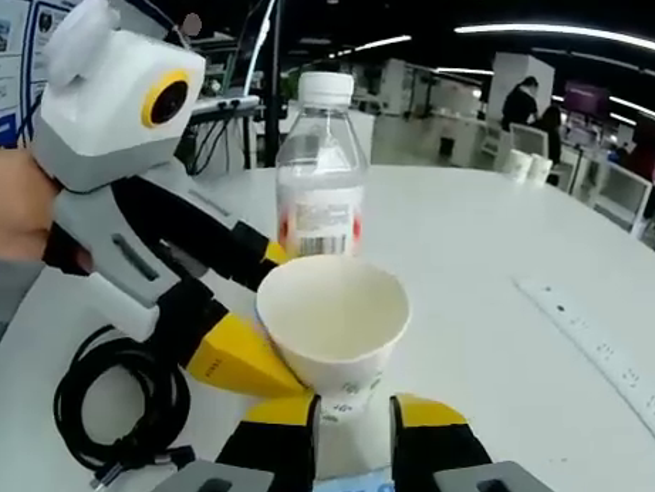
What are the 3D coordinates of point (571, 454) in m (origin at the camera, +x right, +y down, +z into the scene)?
(0.159, 0.136, 0.110)

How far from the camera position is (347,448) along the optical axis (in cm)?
13.9

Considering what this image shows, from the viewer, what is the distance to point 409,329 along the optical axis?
22.5 cm

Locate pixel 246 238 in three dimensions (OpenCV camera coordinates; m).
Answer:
(-0.045, -0.005, 0.163)

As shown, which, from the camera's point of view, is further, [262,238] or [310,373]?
[262,238]

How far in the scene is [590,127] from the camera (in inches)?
79.98

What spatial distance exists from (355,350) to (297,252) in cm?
9.1

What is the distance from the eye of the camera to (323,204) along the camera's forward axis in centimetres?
17.1

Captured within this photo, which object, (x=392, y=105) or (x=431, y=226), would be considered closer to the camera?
(x=431, y=226)

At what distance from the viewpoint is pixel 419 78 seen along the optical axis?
465.0 centimetres

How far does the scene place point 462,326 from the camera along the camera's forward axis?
0.228 m

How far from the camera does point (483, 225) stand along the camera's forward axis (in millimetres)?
412

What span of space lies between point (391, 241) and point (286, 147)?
0.692 feet

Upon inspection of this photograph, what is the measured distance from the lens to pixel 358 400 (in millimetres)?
130

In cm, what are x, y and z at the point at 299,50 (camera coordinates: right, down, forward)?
(-59.1, -361.9, 468.9)

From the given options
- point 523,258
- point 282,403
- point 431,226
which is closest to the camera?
point 282,403

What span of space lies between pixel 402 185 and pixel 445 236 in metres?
0.204

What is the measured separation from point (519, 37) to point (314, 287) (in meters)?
5.772

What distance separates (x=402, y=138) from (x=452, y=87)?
1.454m

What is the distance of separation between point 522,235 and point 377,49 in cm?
557.4

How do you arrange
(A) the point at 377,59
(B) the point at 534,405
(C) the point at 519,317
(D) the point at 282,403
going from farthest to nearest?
(A) the point at 377,59 → (C) the point at 519,317 → (B) the point at 534,405 → (D) the point at 282,403

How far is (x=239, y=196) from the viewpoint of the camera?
1.515 feet

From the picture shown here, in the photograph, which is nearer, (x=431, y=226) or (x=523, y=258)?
(x=523, y=258)
